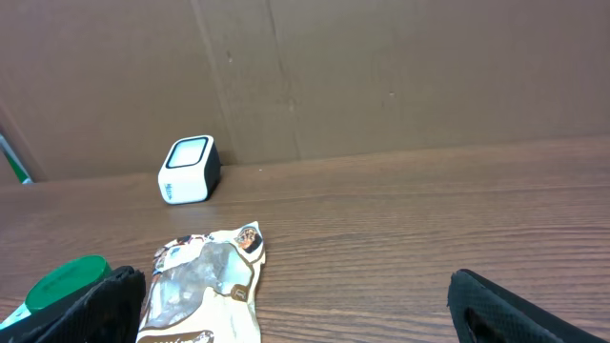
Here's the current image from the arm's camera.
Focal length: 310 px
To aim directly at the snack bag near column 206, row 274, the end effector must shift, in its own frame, down.
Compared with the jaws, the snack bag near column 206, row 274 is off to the left.
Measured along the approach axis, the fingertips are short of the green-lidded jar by 154 mm.
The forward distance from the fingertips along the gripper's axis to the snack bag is 190 mm.
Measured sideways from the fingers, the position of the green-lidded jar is 208 mm to the left.
